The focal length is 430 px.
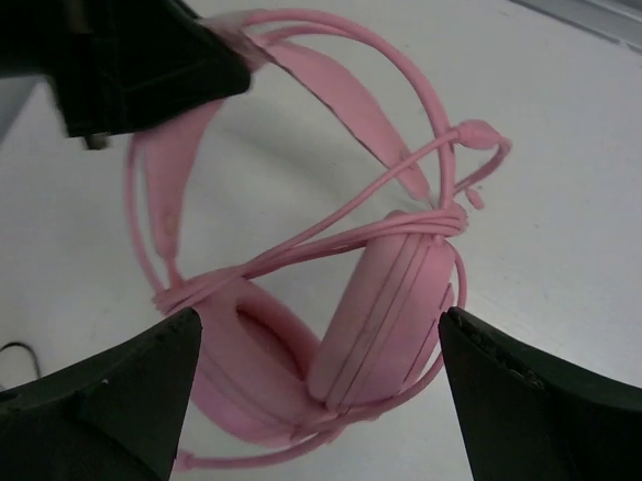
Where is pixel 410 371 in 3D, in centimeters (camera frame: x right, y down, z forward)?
(4.1, 6.1, 19.9)

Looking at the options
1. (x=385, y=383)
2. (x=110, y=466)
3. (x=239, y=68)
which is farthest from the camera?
(x=239, y=68)

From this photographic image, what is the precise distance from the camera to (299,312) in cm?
47.3

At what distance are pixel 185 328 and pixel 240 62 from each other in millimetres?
152

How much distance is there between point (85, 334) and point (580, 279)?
555 millimetres

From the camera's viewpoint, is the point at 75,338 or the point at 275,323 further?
the point at 75,338

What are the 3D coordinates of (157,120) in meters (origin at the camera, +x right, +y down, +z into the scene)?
(-0.078, -0.057, 0.206)

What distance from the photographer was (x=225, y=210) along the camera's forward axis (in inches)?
19.85

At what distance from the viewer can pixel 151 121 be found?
0.20 m

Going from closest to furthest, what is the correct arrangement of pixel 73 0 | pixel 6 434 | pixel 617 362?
1. pixel 6 434
2. pixel 73 0
3. pixel 617 362

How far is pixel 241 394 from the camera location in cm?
21.3

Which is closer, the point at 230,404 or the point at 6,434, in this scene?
the point at 6,434

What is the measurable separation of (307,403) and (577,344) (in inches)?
13.08

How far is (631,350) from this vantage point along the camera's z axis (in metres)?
0.41

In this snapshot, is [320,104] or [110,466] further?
[320,104]

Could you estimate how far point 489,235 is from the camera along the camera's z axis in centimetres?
44.9

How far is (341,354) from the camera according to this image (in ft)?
0.66

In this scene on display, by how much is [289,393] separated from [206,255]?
31.4cm

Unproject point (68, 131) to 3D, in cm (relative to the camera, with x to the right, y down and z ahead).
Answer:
(-10.2, -4.4, 17.5)

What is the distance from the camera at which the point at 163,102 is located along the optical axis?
20.3 cm

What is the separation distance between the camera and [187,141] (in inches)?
9.17

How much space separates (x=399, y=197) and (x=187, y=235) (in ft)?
0.81

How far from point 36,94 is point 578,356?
716mm
